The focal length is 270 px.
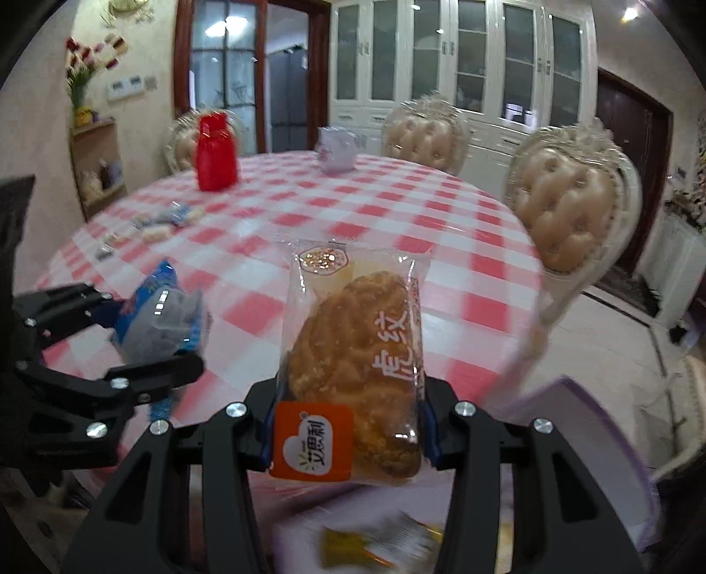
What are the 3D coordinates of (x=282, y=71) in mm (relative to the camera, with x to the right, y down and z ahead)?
(-813, -2548, 2325)

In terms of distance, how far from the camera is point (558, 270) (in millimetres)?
654

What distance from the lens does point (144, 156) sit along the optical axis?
110.1 centimetres

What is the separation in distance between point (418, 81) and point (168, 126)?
1.896 meters

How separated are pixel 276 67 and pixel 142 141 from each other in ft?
7.228

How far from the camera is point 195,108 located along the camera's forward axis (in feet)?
4.212

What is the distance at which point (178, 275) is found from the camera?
32.8 centimetres

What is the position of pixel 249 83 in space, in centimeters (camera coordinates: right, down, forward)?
(-82.8, -166.1, 158.9)

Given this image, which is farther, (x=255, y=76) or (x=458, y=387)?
(x=255, y=76)

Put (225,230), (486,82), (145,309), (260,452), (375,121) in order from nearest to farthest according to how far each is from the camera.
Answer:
(260,452)
(145,309)
(225,230)
(486,82)
(375,121)

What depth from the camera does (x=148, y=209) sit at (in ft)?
1.952

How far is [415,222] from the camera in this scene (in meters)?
0.476

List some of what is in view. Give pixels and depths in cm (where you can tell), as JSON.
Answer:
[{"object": "blue packet", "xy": [159, 322], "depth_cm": 11.4}, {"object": "red bottle", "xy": [216, 152], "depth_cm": 61.3}, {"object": "yellow packet", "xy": [375, 548]}, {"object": "white mug", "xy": [335, 147], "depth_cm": 72.8}, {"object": "purple-rimmed box", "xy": [587, 433]}]

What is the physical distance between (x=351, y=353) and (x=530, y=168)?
0.971 metres

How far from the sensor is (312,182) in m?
0.687

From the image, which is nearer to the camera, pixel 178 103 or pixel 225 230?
pixel 225 230

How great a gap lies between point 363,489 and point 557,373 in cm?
141.2

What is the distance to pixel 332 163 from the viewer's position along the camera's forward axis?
75.4 cm
